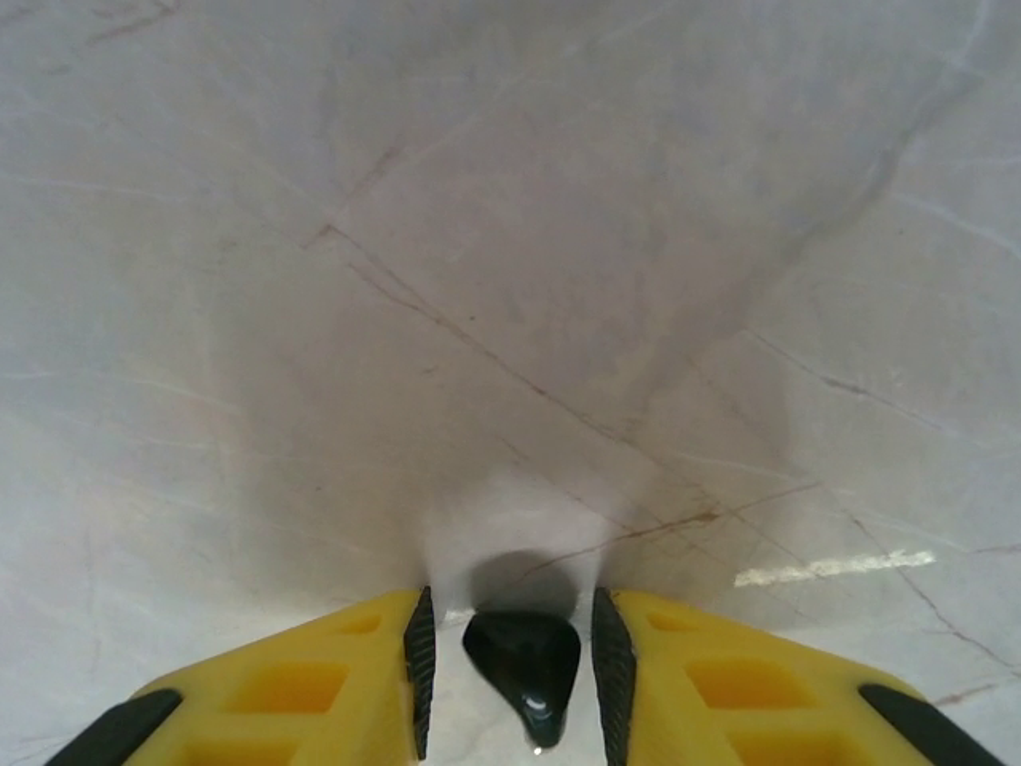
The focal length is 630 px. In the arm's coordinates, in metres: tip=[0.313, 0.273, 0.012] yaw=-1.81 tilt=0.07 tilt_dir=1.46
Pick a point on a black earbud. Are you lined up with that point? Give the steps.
Black earbud: pixel (525, 672)
Spot straight below the gripper: (512, 621)
Error right in the image ≈ 0.002 m
Error up in the image ≈ -0.001 m
Image right, in the arm's axes = (cos(yaw), sin(yaw)) = (cos(-1.81), sin(-1.81)) = (-0.237, -0.972)
Image up, in the arm's axes = (-sin(yaw), cos(yaw)) = (0.972, -0.237)
Move = error right × image right + error up × image up = 0.002 × (-0.237, -0.972) + (-0.001) × (0.972, -0.237) = (-0.001, -0.002) m
New position = tip + move = (0.313, 0.273) + (-0.001, -0.002) = (0.312, 0.271) m
Distance to move = √((-0.001)² + (-0.002)²) = 0.002 m
Lined up (within 0.02 m)? 0.002 < 0.02, so yes
